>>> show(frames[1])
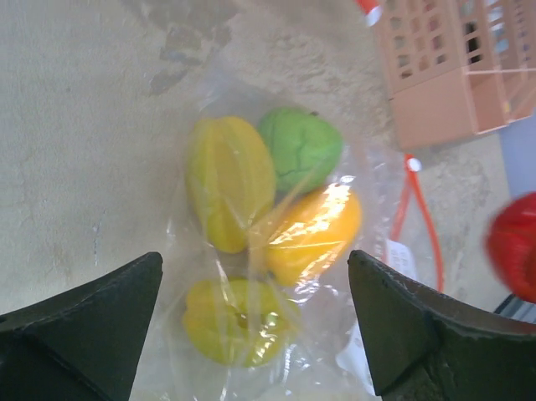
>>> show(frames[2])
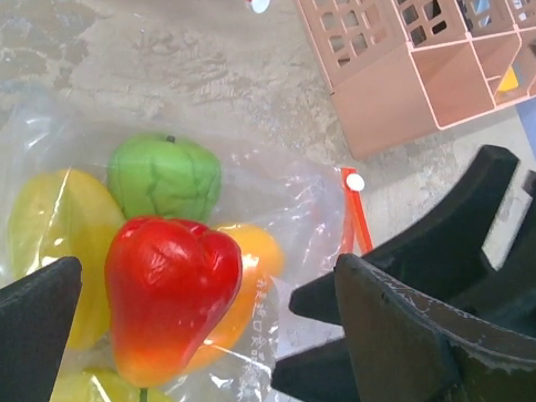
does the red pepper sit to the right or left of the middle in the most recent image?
Left.
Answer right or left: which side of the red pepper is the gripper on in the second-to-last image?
Left.
